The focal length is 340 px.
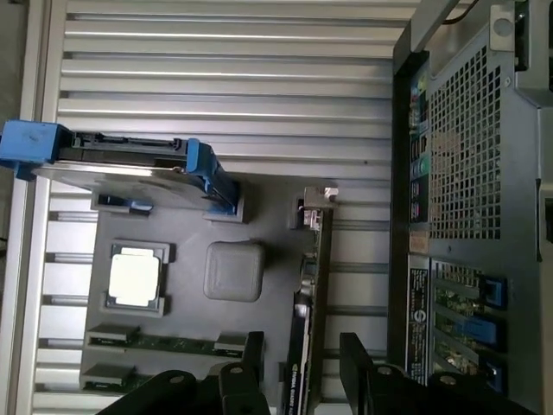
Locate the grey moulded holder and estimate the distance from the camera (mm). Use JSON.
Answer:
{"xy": [264, 226], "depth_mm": 309}

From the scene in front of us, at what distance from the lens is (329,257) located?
11.63 inches

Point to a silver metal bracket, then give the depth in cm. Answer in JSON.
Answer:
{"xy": [319, 196], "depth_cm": 19.0}

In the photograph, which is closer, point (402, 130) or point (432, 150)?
point (432, 150)

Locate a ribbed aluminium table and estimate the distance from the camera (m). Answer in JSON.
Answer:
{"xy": [225, 69], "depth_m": 0.328}

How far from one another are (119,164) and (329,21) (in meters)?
0.26

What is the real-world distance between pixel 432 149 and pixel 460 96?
47 millimetres

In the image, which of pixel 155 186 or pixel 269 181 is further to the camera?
pixel 269 181

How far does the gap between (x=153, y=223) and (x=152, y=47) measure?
0.17 m

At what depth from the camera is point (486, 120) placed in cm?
18.7

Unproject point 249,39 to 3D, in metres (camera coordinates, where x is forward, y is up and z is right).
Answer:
(0.329, 0.168, -0.026)

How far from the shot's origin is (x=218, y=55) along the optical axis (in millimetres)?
329

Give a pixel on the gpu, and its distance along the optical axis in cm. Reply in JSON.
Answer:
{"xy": [315, 260], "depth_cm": 23.8}

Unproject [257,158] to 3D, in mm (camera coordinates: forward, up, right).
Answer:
(320, 50, -17)

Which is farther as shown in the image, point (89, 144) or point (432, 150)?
point (432, 150)

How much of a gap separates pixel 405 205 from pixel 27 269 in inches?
14.02

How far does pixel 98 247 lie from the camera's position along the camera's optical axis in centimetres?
30.9

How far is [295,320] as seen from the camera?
231 millimetres

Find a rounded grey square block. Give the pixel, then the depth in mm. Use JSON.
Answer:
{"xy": [234, 269], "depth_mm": 168}

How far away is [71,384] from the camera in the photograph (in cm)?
30.9

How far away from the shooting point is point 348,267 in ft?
1.01

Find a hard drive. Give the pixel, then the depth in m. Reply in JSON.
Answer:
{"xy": [121, 169], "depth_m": 0.167}

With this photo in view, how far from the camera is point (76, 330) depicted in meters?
0.31
